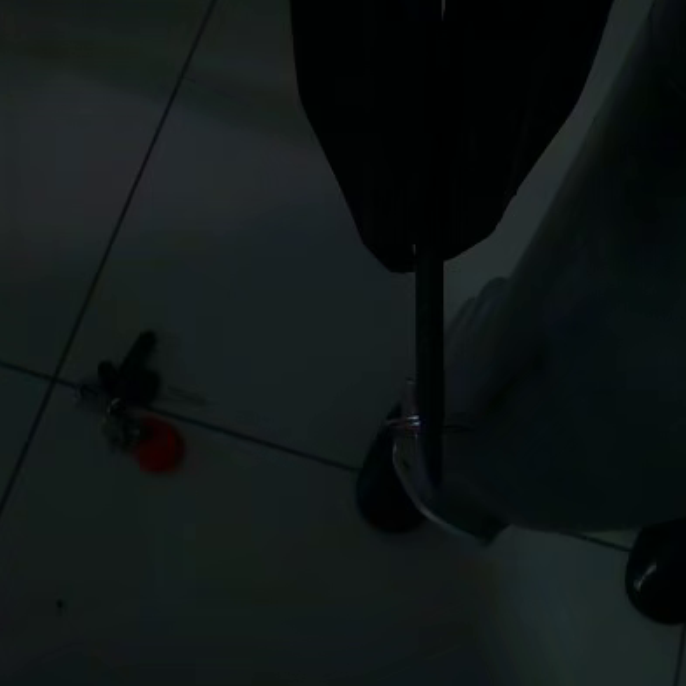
Any idea how wide the red tag @ (159, 454) is? Reply in plain English.
Answer: About 0.036 m across.
How far is the red tag @ (159, 454) from where the picture was taken? Reply in plain English.
Answer: It's roughly 0.556 m from the lens.
